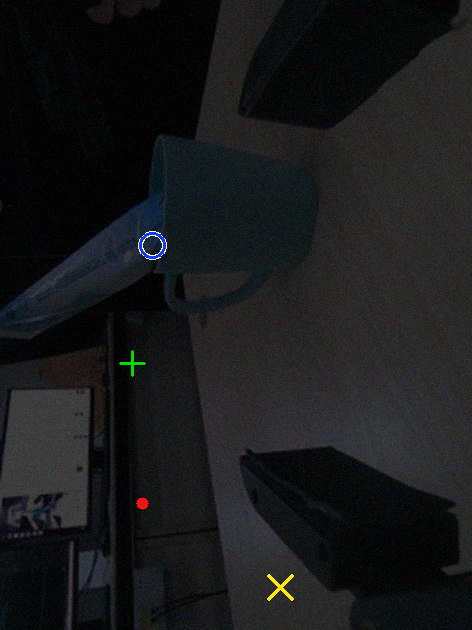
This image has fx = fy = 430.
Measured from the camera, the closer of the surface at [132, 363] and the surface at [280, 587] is the surface at [280, 587].
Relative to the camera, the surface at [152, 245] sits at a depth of 0.289 m.
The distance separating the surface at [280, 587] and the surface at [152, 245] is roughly 0.275 m.
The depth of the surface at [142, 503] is 1.398 m.
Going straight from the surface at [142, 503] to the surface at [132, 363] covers 0.556 m.
